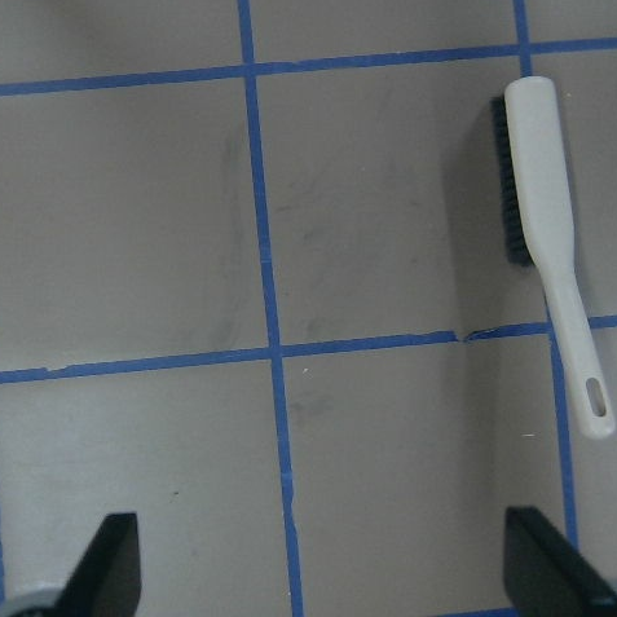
whats the distance gripper tips -> the white brush handle @ (x=537, y=150)
Answer: Looks like 0.402 meters.
